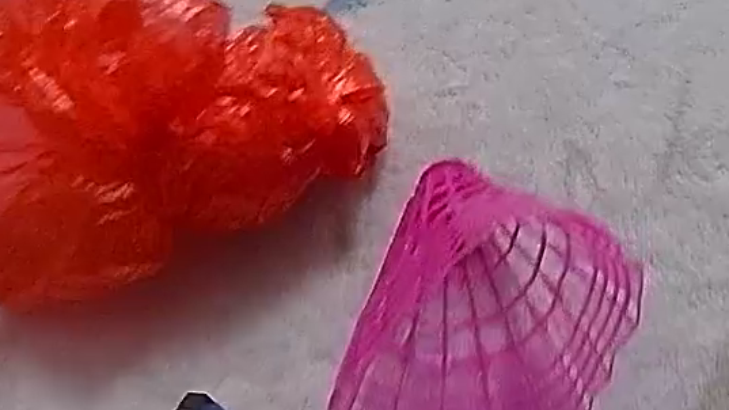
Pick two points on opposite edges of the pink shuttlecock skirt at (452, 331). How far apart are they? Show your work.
Actual size ≈ 5.8 cm
Endpoints: (368, 295), (599, 394)
Apparent size = √((599 - 368)² + (394 - 295)²) = 251 px
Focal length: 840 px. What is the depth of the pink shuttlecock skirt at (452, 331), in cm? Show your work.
Distance = focal length × actual size / apparent size = 840 × 5.8 / 251 = 19.4 cm
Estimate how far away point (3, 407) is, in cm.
20.0
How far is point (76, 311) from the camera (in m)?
0.215
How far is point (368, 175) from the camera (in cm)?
22.5
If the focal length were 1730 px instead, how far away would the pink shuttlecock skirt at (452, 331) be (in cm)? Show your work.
Distance = focal length × actual size / apparent size = 1730 × 5.8 / 251 = 40.0 cm
